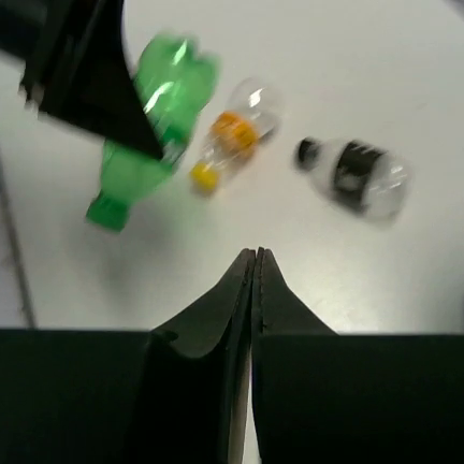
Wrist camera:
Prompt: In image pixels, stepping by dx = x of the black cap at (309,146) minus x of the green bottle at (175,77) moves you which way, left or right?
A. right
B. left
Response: A

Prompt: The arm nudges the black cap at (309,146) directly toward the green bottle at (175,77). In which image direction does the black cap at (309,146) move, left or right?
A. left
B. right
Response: A

